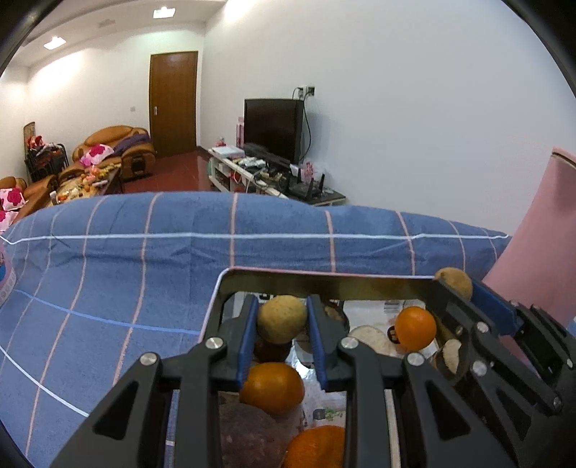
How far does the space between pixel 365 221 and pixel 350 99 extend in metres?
1.175

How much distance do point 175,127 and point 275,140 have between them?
2.987m

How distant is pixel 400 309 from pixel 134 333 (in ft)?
0.780

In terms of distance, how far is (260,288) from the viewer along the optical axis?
17.2cm

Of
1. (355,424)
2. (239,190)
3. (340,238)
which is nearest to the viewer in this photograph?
(355,424)

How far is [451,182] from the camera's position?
710 mm

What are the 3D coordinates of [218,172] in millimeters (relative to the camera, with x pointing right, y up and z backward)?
(-620, 726, -2034)

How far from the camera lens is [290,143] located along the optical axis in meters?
1.334

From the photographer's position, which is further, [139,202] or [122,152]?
[122,152]

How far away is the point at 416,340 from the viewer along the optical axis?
0.452 feet

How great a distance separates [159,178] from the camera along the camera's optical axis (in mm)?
2619

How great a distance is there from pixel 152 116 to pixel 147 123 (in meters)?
0.150

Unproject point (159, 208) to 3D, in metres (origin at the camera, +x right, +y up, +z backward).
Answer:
(-0.123, 0.038, -0.195)

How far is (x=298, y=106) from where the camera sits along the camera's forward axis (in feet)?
3.797

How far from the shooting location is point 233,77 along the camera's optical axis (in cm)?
203.2

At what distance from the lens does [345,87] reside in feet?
3.255

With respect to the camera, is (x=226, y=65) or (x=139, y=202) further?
(x=226, y=65)

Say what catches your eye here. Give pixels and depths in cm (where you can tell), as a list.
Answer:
- tan round fruit [281, 319]: 10.0 cm
- bare blue plaid cloth [143, 259]: 18.0 cm
- purplish fruit [251, 437]
- metal tin [324, 284]: 16.7 cm
